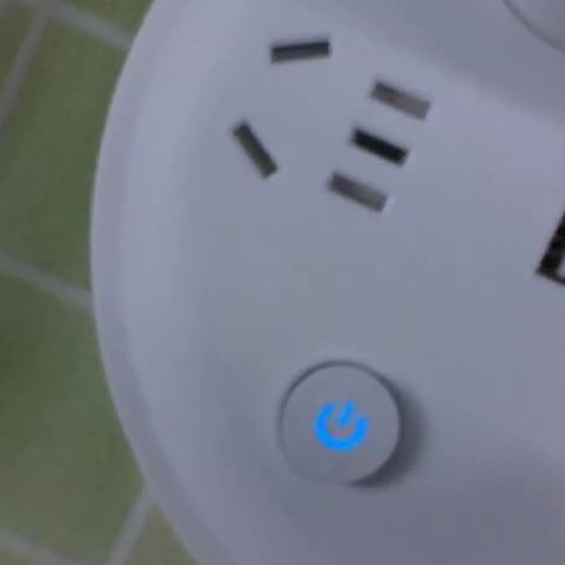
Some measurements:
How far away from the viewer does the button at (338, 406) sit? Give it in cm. About 14.8 centimeters from the camera.
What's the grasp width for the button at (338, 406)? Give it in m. My estimate is 0.016 meters.
